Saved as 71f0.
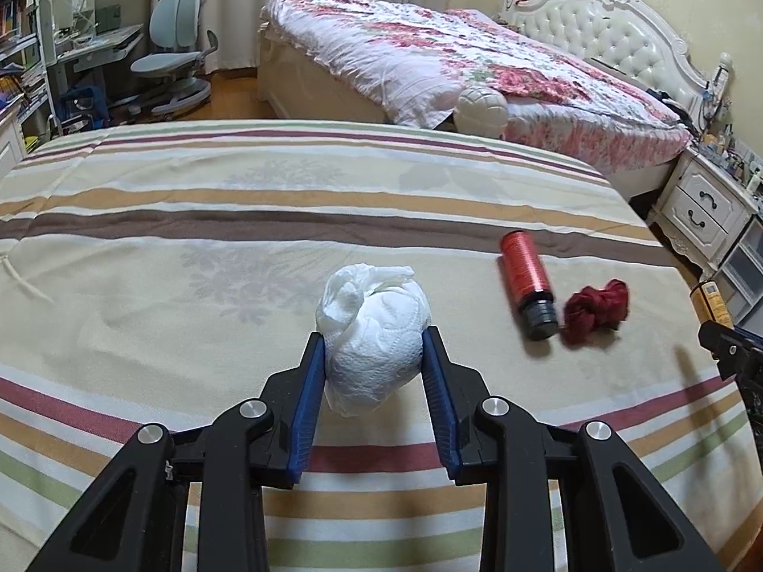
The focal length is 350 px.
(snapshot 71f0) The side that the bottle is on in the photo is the right.
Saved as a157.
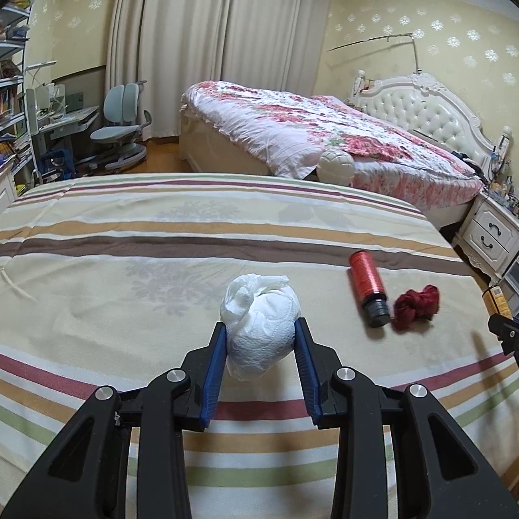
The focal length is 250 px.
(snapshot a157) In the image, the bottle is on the right.
